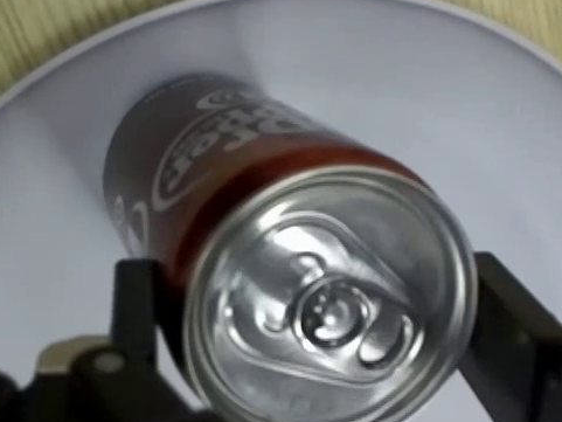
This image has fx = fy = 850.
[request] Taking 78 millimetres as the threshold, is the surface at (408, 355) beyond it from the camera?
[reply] Yep
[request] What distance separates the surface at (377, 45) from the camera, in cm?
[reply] 24.5 centimetres
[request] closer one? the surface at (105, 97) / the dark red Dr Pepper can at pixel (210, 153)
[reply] The dark red Dr Pepper can at pixel (210, 153)
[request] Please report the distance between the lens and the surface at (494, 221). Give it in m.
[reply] 0.277 metres
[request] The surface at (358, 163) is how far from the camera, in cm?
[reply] 15.2 centimetres
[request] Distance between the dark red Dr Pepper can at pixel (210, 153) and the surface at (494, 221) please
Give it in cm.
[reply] 13.4 centimetres
